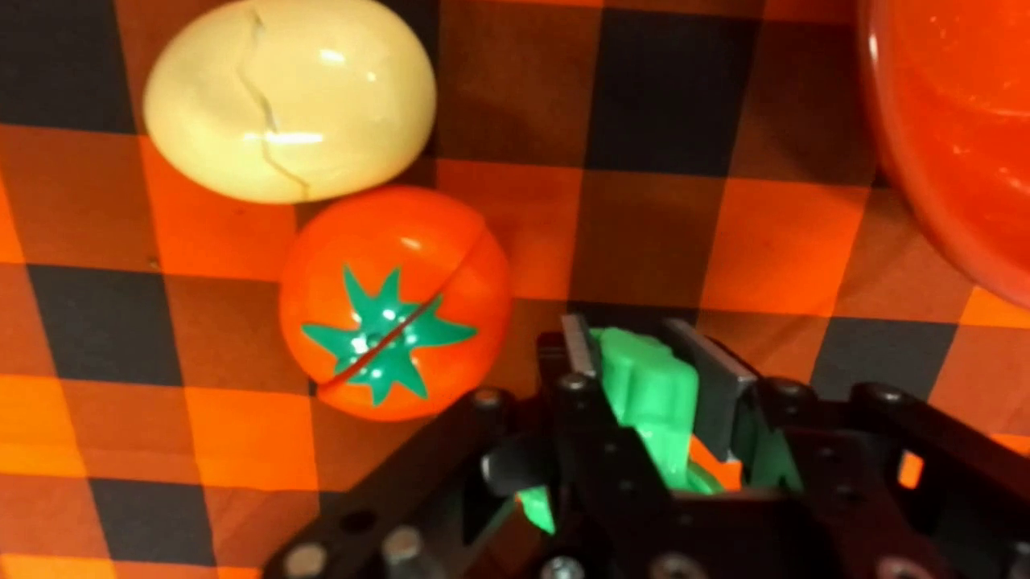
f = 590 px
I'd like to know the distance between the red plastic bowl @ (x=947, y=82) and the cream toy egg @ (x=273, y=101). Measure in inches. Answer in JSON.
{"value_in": 6.5}
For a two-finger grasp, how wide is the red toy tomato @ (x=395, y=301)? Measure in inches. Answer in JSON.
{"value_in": 2.1}
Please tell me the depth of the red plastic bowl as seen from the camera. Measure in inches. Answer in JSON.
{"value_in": 6.0}
